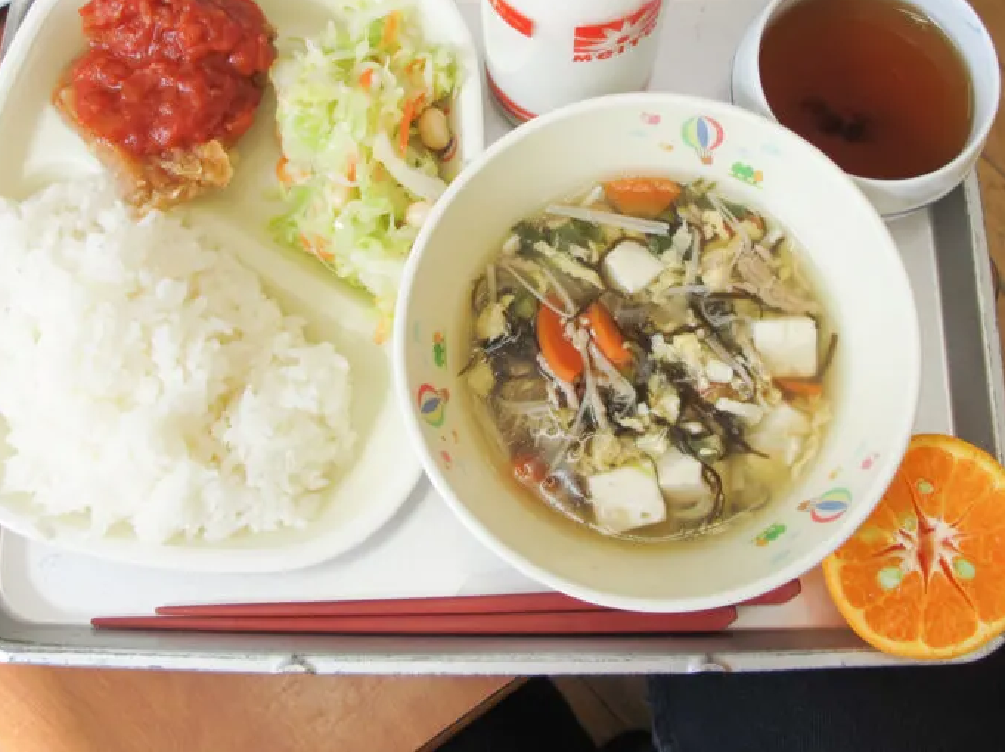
checking depth order, the soup bowl at pixel (x=750, y=183) or the white oval plate at pixel (x=230, y=214) nearer the camera? Answer in a sentence.
=> The closer one is the soup bowl.
What's the end-to-end length of the red chopsticks at pixel (x=437, y=618)? Tell me briefly.
=> Maybe 20.6 centimeters.
The soup bowl at pixel (x=750, y=183): how wide? Tell me briefly.
=> roughly 13.9 centimeters
